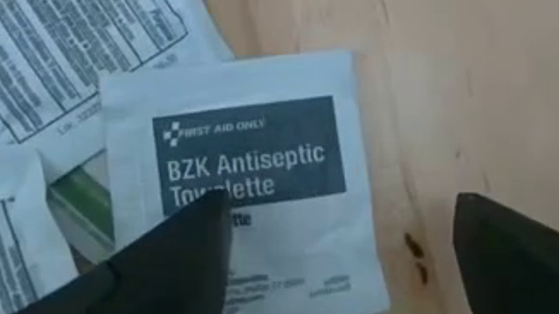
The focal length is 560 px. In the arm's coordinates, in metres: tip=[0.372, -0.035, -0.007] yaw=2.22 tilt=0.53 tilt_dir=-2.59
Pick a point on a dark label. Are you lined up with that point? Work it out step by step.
Dark label: at (258, 151)
Spot straight below the gripper: (339, 213)
Gap right in the picture ≈ -0.017 m
Gap up in the picture ≈ 0.013 m
Picture right, in the arm's axes = (cos(yaw), sin(yaw)) = (cos(2.22), sin(2.22)) = (-0.605, 0.797)
Picture up, in the arm's axes = (-sin(yaw), cos(yaw)) = (-0.797, -0.605)
Move = gap right × picture right + gap up × picture up = -0.017 × (-0.605, 0.797) + 0.013 × (-0.797, -0.605) = (0.000, -0.021) m
New position = tip + move = (0.372, -0.035) + (0.000, -0.021) = (0.372, -0.056) m
Distance to move = √(0.000² + (-0.021)²) = 0.021 m
Lined up (within 0.02 m)? 0.021 ≥ 0.02, so no
